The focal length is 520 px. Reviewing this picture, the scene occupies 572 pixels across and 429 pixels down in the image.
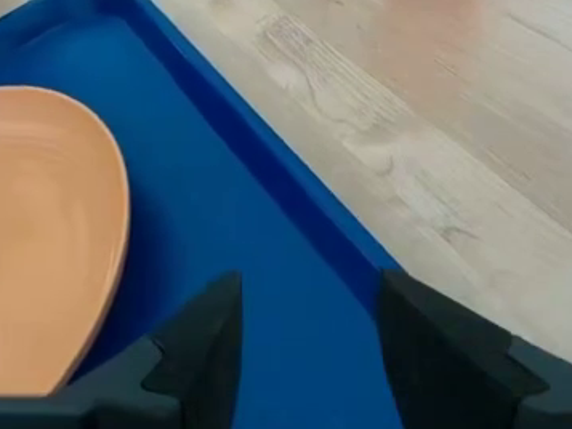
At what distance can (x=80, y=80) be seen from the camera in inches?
14.34

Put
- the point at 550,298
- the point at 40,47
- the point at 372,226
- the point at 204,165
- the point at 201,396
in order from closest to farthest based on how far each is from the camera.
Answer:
the point at 201,396 → the point at 550,298 → the point at 372,226 → the point at 204,165 → the point at 40,47

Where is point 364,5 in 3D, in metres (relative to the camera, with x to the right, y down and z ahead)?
(0.054, -0.144, 0.354)

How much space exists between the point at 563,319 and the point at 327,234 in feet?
0.359

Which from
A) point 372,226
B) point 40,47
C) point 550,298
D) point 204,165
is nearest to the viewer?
point 550,298

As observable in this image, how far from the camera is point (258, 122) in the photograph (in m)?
0.292

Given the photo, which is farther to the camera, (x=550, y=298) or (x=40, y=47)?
(x=40, y=47)

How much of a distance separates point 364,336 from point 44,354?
0.524 feet

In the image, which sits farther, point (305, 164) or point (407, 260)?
point (305, 164)

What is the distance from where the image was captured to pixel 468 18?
330 millimetres

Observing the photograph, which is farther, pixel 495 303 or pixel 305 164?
pixel 305 164

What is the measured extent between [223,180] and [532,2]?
225 millimetres

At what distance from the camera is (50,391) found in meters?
0.232

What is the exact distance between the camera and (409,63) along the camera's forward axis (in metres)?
0.320

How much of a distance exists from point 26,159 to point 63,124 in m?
0.039

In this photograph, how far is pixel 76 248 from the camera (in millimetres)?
284

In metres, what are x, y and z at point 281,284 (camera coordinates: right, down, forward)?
(-0.003, 0.035, 0.261)

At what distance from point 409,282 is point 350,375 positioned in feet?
0.484

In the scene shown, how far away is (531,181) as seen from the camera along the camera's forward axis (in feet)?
0.873

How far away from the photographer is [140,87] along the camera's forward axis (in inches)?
13.79

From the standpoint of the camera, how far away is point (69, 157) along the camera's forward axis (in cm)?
31.1

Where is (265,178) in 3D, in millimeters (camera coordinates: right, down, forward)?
(-12, -20, 290)

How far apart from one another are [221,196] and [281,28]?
13.9cm
